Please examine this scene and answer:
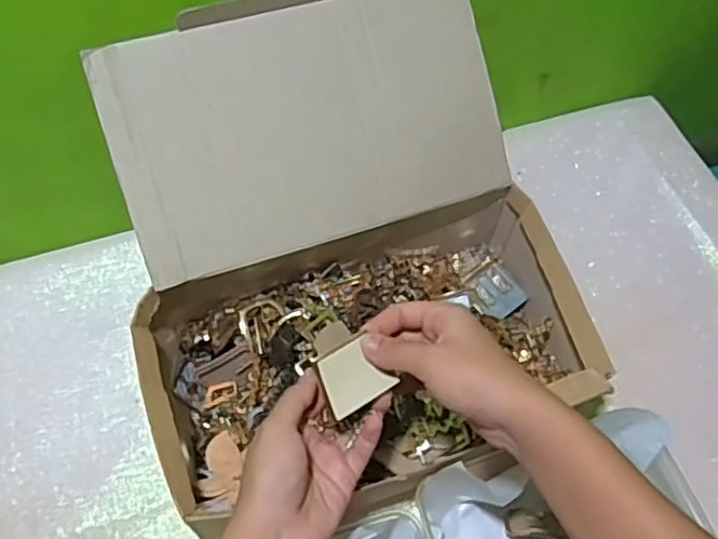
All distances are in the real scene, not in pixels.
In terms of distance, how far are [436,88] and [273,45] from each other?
5.59 inches

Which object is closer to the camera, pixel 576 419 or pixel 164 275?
pixel 576 419

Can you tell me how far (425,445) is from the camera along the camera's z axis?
1.726 feet

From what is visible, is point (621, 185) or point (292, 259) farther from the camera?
point (621, 185)

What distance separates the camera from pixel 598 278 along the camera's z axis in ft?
2.200

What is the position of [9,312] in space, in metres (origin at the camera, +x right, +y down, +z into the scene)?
(-0.329, 0.039, 0.661)

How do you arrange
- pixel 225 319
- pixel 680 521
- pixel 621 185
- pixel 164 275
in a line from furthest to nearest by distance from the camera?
pixel 621 185 > pixel 225 319 > pixel 164 275 > pixel 680 521

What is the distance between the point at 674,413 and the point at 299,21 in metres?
0.471

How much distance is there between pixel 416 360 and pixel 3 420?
397 mm

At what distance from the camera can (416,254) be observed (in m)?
0.667

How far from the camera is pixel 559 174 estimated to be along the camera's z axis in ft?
2.413

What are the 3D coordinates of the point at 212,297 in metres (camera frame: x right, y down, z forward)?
(-0.122, 0.022, 0.581)

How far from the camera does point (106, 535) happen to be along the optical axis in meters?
0.555

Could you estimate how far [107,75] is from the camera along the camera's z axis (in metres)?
0.521

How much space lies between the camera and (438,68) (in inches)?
22.70

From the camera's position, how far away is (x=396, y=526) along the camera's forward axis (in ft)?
1.641

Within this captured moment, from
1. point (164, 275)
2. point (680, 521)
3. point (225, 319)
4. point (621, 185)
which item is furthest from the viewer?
point (621, 185)

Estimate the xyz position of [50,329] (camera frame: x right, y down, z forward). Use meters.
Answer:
(-0.287, 0.055, 0.652)

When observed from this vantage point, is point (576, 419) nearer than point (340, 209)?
Yes

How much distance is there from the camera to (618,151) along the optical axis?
754 millimetres

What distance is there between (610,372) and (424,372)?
0.185 metres

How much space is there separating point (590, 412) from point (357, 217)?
273 millimetres

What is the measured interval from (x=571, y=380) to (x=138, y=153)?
377mm
